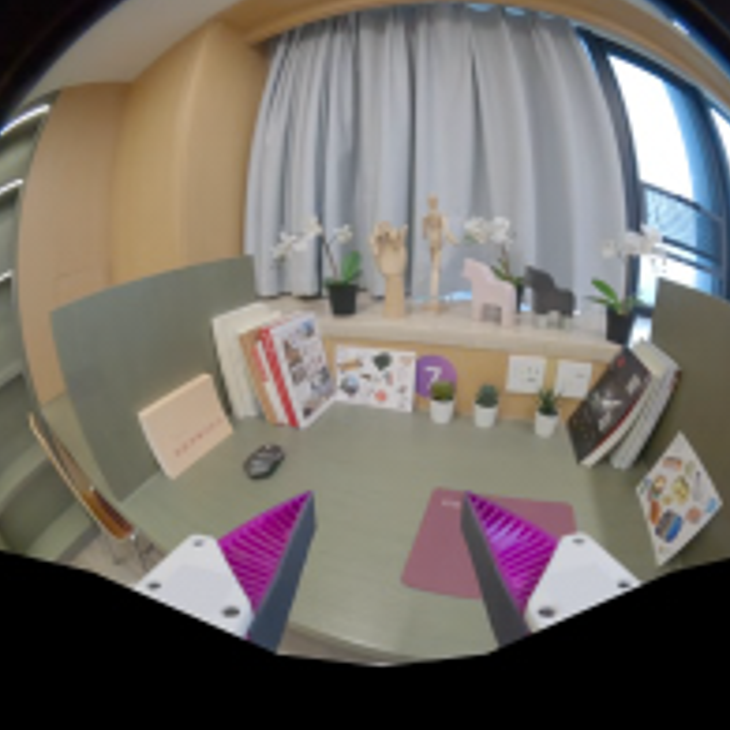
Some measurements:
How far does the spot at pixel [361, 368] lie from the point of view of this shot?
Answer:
Around 843 millimetres.
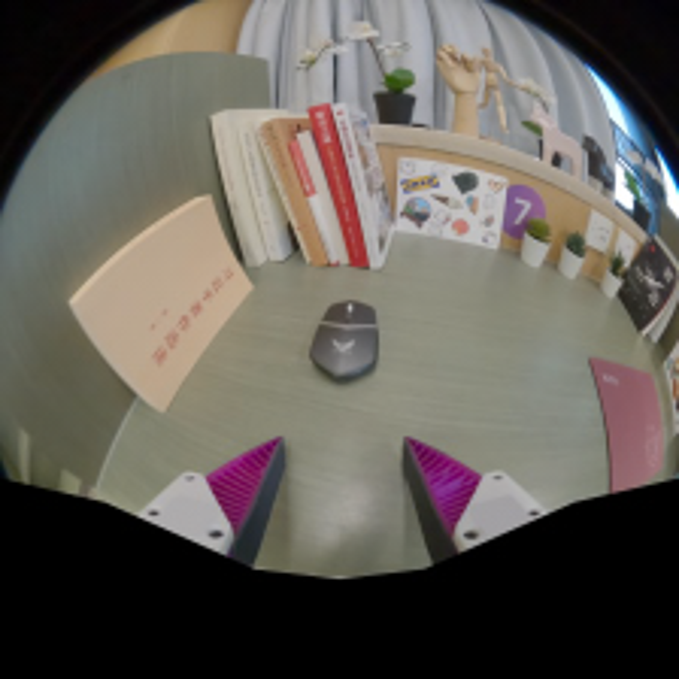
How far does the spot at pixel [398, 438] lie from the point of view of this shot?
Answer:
Around 204 millimetres.
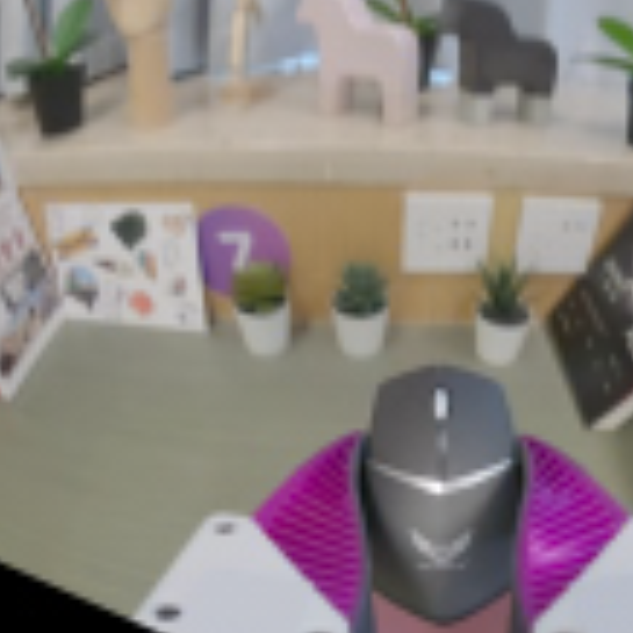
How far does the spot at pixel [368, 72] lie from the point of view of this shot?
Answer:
Around 489 millimetres.
